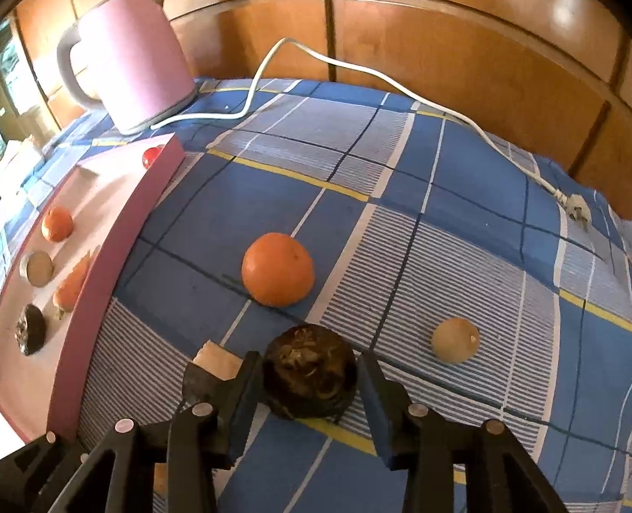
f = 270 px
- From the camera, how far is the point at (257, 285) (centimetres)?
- 13.7 cm.
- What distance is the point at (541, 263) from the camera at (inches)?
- 6.6 in.
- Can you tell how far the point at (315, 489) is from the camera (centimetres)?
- 9.6 cm.
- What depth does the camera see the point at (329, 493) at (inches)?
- 3.7 in.
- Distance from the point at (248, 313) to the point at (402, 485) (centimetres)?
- 13.2 cm.
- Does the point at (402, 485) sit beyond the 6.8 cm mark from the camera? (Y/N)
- Y.
